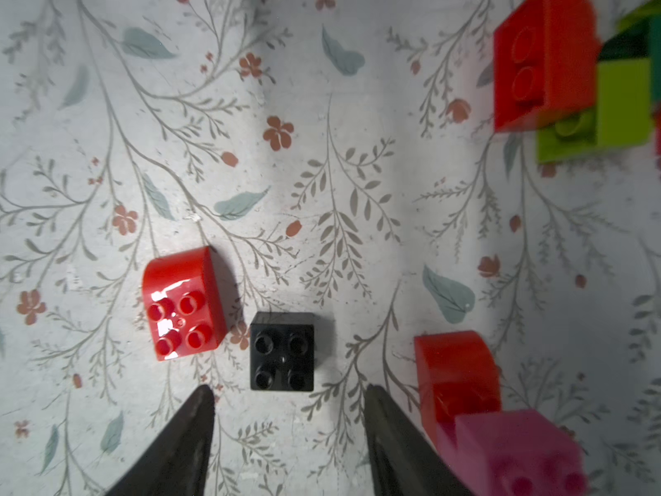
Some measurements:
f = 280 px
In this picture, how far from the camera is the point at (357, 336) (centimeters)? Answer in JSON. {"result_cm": 15.7}
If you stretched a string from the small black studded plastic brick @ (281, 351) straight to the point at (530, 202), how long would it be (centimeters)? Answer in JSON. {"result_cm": 14.6}
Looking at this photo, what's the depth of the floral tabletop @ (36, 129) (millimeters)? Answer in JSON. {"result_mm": 130}
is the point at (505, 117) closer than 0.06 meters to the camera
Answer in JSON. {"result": false}
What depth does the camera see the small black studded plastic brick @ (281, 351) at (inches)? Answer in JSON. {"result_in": 5.3}
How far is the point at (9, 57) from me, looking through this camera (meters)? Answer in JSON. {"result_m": 0.126}
